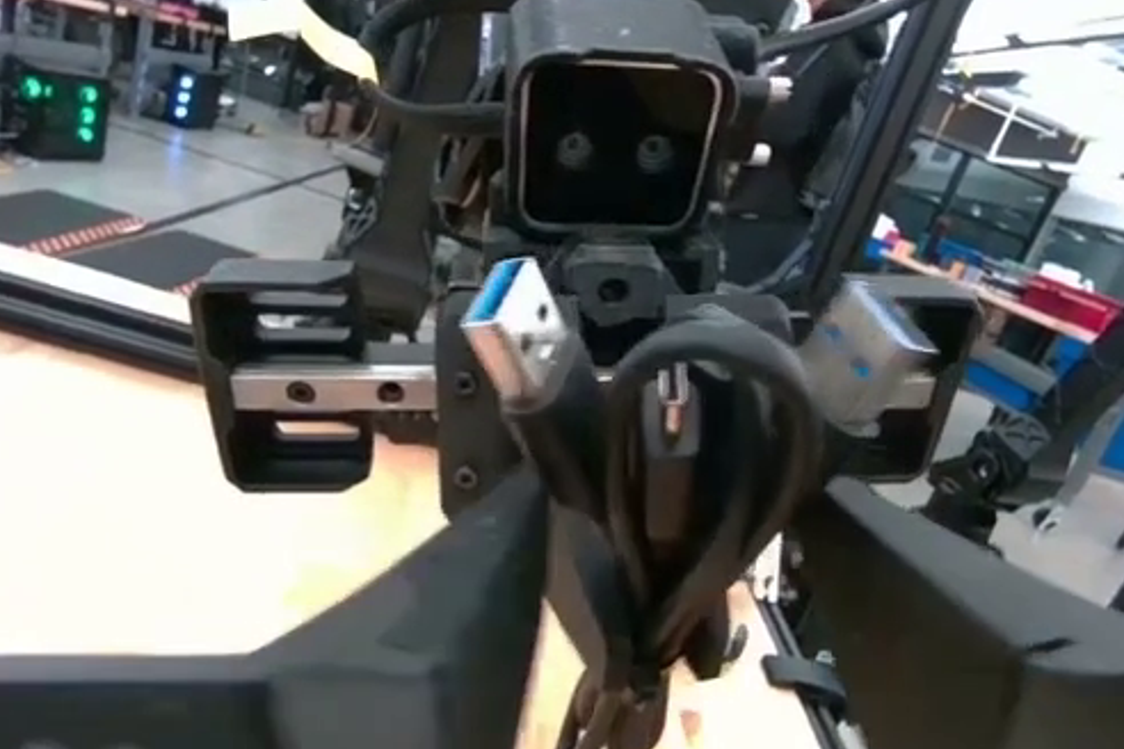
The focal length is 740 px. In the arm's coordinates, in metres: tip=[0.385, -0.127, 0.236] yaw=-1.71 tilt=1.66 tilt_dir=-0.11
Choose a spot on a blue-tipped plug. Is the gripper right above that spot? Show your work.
Blue-tipped plug: at (528, 334)
Going straight down, the gripper lands at: (644, 571)
Offset right in the picture ~ -0.027 m
Offset up in the picture ~ -0.012 m, ignoring height (the point only appears above the landing spot because of the viewpoint)
Picture right, in the arm's axes = (cos(yaw), sin(yaw)) = (cos(-1.71), sin(-1.71)) = (-0.139, -0.990)
Picture up, in the arm's axes = (-sin(yaw), cos(yaw)) = (0.990, -0.139)
Move = offset right * picture right + offset up * picture up = -0.027 * (-0.139, -0.990) + (-0.012) * (0.990, -0.139) = (-0.008, 0.028) m
Goal = tip + move = (0.385, -0.127) + (-0.008, 0.028) = (0.377, -0.099) m
Length of the move = sqrt((-0.008)**2 + 0.028**2) = 0.029 m
Lined up (within 0.02 m)? 0.029 >= 0.02, so no
